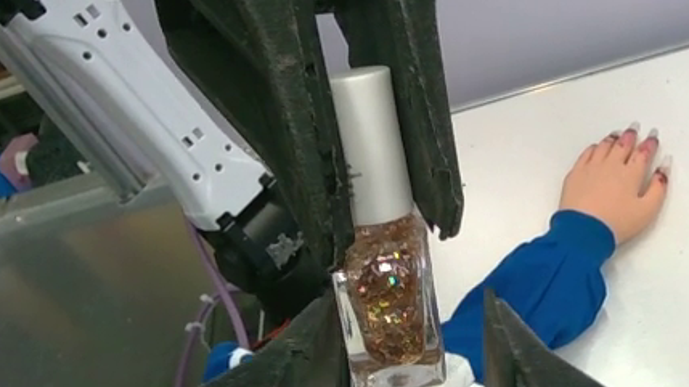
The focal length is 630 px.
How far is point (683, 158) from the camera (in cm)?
61.4
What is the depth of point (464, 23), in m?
0.74
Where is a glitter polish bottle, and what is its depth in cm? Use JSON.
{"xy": [384, 285], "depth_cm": 12.3}
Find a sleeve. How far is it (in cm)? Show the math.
Position in the image: (548, 280)
Endpoints: (503, 262), (575, 338)
Size in pixels = √((575 - 503)² + (338 - 262)²) = 105 px
Actual size ≈ 8.2 cm
Distance from the camera = focal length · actual size / size in pixels = 630 · 8.2 / 105 = 49.2 cm
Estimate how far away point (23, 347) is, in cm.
68.4
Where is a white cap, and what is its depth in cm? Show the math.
Position in the image: (362, 92)
Endpoints: (359, 70), (385, 222)
Size in pixels = √((385 - 359)² + (222 - 70)²) = 154 px
Actual size ≈ 2.8 cm
Distance from the camera = focal length · actual size / size in pixels = 630 · 2.8 / 154 = 11.5 cm
